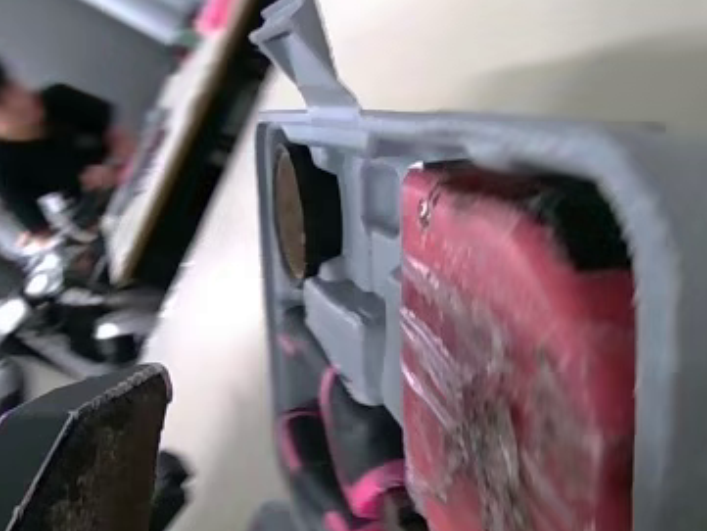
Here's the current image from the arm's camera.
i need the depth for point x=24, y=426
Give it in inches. about 2.8 inches
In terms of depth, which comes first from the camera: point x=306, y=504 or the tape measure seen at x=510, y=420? the tape measure seen at x=510, y=420
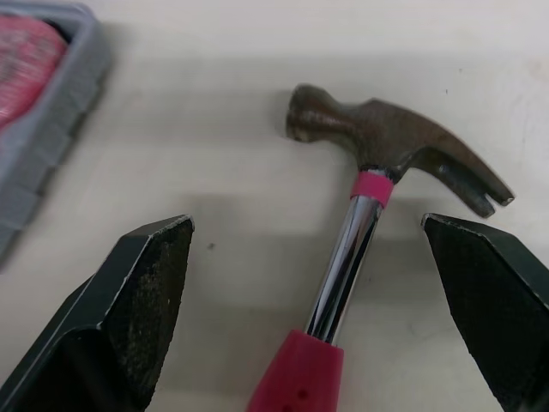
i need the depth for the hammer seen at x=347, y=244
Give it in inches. about 4.1 inches
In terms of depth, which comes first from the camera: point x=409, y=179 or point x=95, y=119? point x=409, y=179
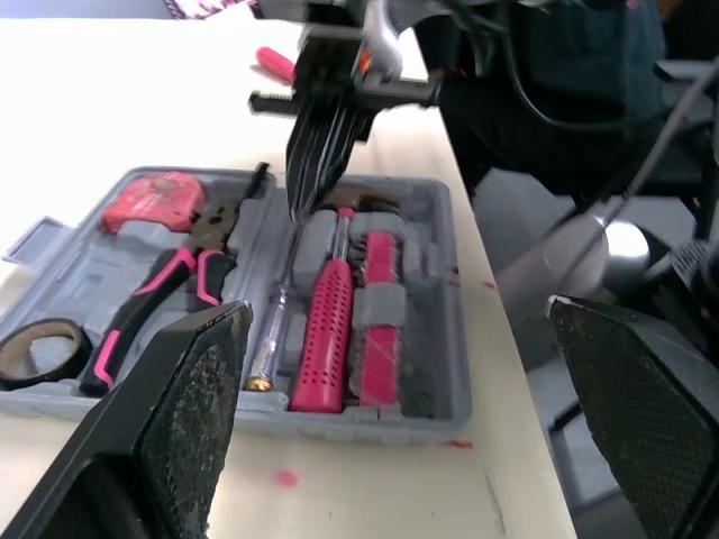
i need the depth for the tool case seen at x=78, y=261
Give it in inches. about 10.6 inches
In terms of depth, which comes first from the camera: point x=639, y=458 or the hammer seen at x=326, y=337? point x=639, y=458
